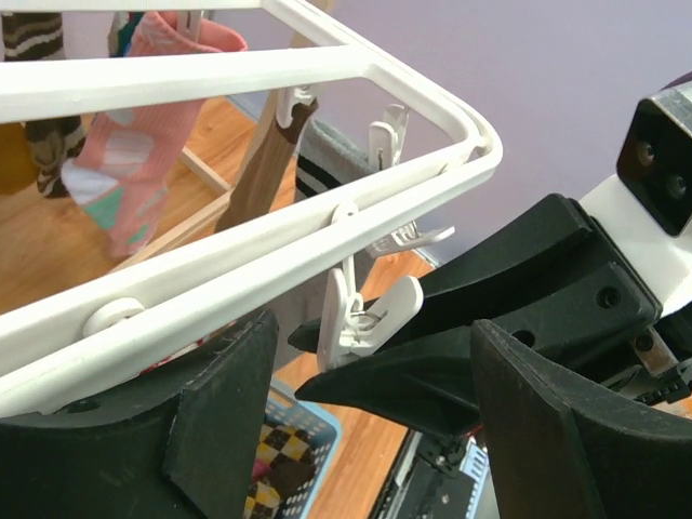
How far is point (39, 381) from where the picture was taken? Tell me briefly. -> It's 3.5 inches away.
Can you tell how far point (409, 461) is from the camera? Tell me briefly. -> About 25.7 inches.
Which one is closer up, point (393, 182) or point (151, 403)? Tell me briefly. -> Point (151, 403) is nearer.
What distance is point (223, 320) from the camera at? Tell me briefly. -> Close to 4.6 inches.
